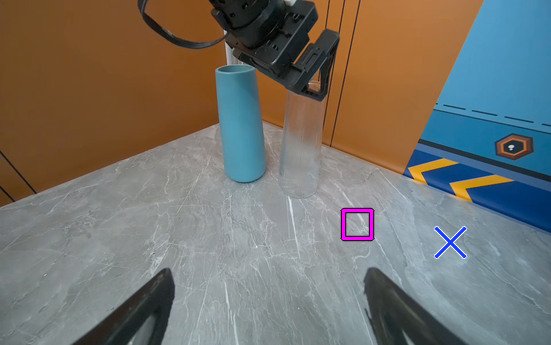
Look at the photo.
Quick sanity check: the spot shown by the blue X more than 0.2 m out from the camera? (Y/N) Y.
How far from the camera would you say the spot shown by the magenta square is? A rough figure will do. Around 0.35 m.
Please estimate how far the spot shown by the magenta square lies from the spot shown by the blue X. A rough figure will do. Around 0.15 m.
